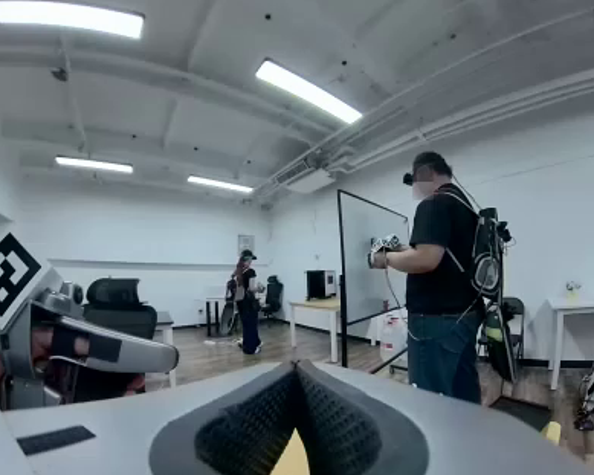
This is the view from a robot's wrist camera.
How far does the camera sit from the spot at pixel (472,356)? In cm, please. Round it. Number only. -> 96
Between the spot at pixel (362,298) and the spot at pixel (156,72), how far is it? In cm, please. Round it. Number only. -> 346
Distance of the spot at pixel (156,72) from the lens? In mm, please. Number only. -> 2336
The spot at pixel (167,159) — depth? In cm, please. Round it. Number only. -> 400
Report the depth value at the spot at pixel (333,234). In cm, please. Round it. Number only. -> 485
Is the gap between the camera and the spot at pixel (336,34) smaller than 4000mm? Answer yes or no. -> yes
